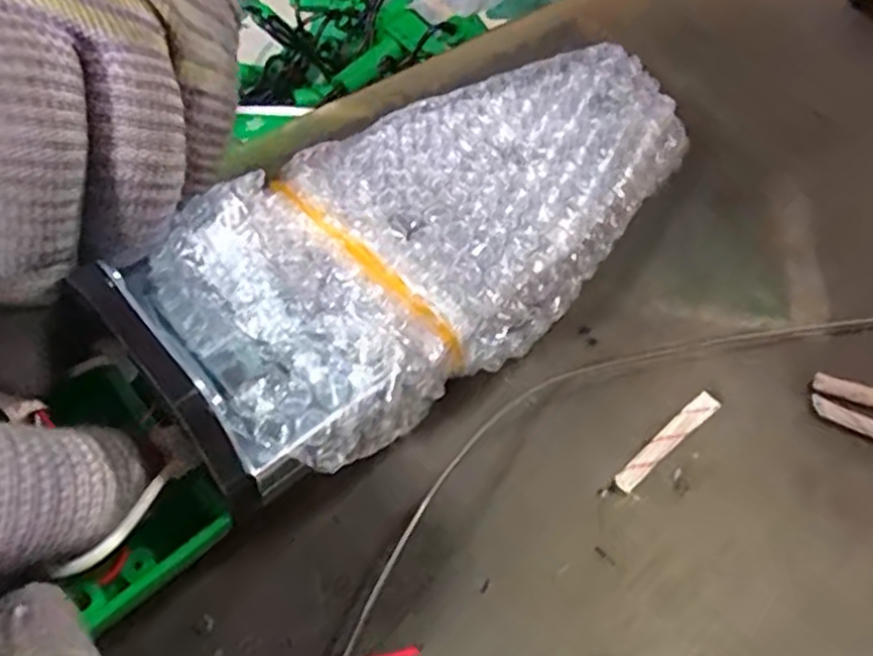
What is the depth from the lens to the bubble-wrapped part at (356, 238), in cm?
17.0
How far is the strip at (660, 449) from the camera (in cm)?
16.6
